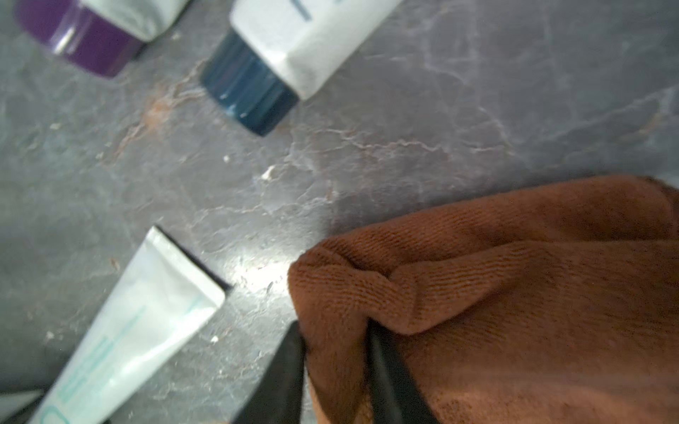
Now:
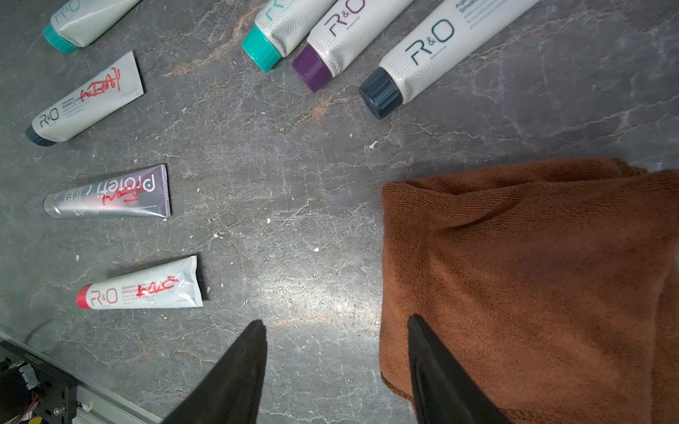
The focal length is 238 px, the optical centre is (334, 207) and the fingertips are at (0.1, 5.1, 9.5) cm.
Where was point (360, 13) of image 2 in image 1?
out of view
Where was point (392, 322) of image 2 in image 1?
out of view
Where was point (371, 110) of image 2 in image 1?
[239, 122]
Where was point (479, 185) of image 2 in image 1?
[447, 243]
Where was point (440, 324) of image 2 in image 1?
out of view
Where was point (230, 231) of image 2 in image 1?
[71, 327]
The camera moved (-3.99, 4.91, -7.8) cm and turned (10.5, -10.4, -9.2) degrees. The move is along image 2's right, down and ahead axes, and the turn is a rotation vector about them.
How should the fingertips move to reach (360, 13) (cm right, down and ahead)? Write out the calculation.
Same point in image 1: out of view, so can't triangulate
Estimated depth ≈ 16.3 cm
Right of the camera ≈ 1.8 cm
Down from the camera ≈ -12.4 cm
Offset = (right, down, depth) - fingertips = (1.8, -12.4, 16.3) - (0.1, 5.1, 9.5) = (1.7, -17.5, 6.8) cm
Between the fingers? no
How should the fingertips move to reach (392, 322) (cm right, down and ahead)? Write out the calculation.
Same point in image 1: out of view, so can't triangulate
Estimated depth ≈ 16.6 cm
Right of the camera ≈ 4.0 cm
Down from the camera ≈ 7.5 cm
Offset = (right, down, depth) - fingertips = (4.0, 7.5, 16.6) - (0.1, 5.1, 9.5) = (3.9, 2.4, 7.1) cm
Between the fingers? no
